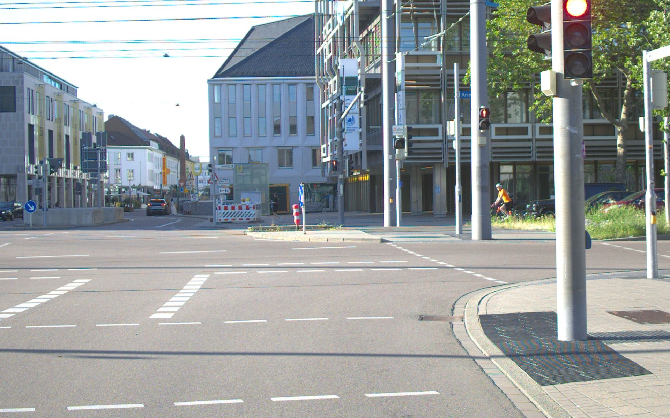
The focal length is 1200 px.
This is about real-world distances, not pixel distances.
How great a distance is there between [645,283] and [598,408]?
10316mm

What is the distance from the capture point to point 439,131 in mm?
66692

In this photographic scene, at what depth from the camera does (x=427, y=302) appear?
15387 millimetres

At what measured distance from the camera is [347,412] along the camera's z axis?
8089 millimetres

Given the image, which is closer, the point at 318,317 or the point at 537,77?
the point at 318,317

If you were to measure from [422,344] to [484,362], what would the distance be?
1032mm

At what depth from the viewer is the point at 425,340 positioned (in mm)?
11719

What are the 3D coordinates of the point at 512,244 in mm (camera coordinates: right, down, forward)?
(4147, 912, 27564)

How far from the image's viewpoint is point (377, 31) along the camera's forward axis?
7330 centimetres

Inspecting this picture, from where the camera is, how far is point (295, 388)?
8995mm

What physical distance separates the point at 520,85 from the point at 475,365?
5718cm

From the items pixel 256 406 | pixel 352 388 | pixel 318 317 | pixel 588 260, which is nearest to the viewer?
pixel 256 406

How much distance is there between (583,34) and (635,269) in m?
37.4

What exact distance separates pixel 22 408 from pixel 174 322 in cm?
498

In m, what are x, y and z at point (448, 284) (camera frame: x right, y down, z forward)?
(1.77, 1.21, 18.36)

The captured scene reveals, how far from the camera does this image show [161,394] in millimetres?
8694

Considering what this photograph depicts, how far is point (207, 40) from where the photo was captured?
112ft

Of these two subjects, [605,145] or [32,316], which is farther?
[605,145]

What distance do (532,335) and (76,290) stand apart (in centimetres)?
792

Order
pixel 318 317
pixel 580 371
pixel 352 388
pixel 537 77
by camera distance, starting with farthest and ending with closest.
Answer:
pixel 537 77
pixel 318 317
pixel 580 371
pixel 352 388

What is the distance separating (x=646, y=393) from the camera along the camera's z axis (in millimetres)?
8558

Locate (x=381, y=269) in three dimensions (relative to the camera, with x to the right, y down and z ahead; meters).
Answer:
(0.86, 1.15, 21.27)

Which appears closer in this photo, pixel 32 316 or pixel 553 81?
pixel 32 316
